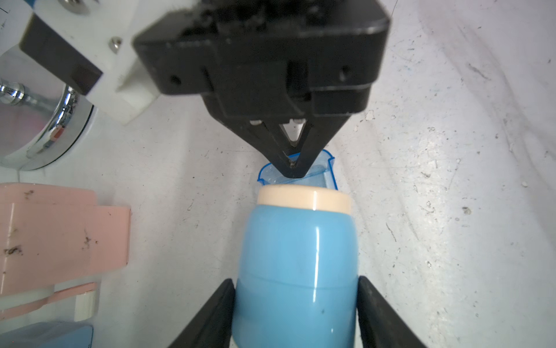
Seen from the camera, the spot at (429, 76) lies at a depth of 16.1 cm.
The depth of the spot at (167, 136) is 18.9 cm.
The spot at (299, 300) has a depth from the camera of 7.0 cm.
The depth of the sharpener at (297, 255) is 7.3 cm.
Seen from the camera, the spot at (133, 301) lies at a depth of 16.4 cm.
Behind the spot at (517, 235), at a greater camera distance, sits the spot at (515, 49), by 2.3 cm.
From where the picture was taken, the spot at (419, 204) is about 14.4 cm away.
